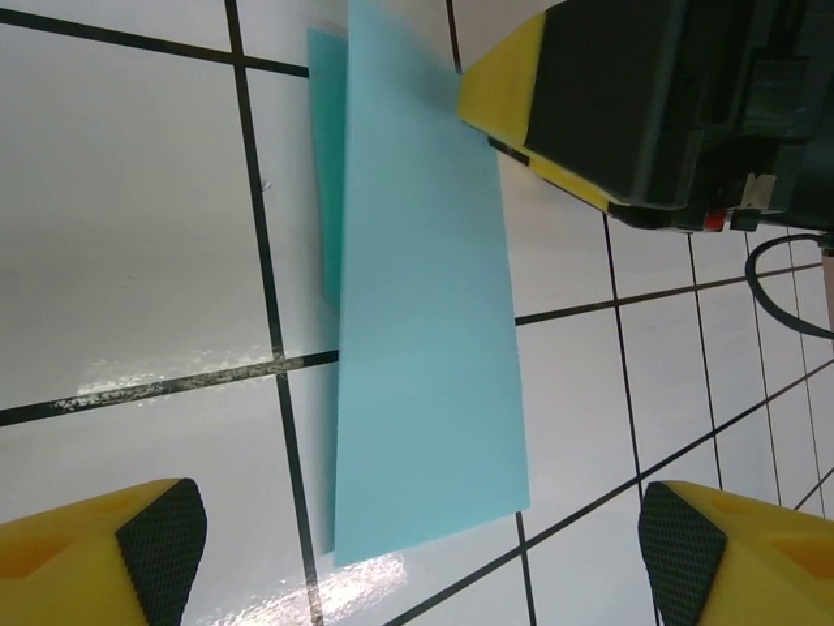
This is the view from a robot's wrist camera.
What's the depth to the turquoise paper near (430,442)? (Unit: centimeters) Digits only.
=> 20.1
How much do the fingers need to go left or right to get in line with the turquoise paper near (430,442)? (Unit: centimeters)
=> right: 0.4
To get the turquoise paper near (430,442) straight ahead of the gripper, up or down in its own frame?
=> down
